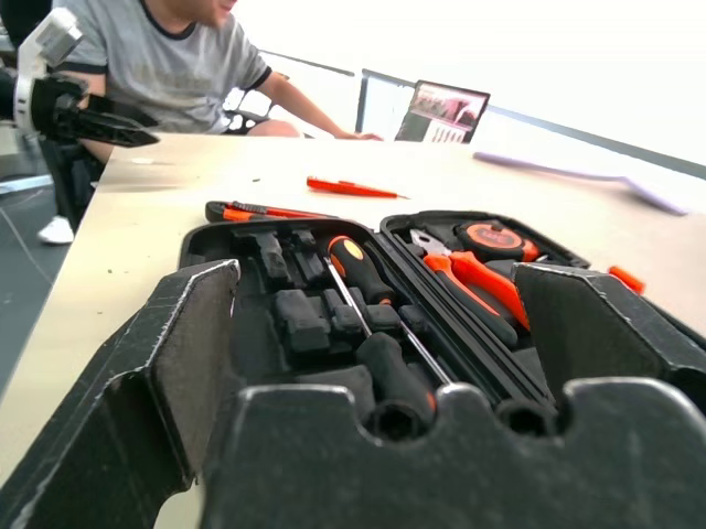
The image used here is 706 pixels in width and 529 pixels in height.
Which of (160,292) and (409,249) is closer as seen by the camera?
(160,292)

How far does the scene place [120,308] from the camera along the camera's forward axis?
292 millimetres

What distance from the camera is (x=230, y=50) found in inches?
38.89

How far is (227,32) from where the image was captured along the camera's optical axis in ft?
3.20

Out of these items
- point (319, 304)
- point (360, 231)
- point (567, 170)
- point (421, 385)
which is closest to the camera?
point (421, 385)

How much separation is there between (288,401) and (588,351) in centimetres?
5.4

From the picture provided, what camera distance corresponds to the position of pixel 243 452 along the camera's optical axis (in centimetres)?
4.7

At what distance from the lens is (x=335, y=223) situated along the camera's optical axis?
0.35 metres

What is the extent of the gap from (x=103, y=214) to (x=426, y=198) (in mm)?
371

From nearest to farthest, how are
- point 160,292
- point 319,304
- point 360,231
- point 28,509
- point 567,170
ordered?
point 28,509 → point 160,292 → point 319,304 → point 360,231 → point 567,170

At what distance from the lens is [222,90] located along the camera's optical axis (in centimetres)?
100.6

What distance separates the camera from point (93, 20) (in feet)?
2.70

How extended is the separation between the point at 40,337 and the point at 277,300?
143 millimetres

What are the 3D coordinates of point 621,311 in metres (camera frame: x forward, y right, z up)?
(0.068, 0.043, -0.008)

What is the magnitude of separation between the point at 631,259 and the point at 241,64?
91.2cm

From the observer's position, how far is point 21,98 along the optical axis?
1.344 ft

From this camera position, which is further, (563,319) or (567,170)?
(567,170)

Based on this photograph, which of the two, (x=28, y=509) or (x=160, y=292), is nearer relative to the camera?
(x=28, y=509)

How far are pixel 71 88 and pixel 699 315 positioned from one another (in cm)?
63.4

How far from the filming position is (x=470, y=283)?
304 mm

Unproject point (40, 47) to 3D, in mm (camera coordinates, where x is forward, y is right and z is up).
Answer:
(420, -298, 208)

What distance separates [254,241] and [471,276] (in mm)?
160

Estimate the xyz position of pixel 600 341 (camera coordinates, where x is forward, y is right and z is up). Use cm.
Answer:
(7.1, 4.2, -1.3)
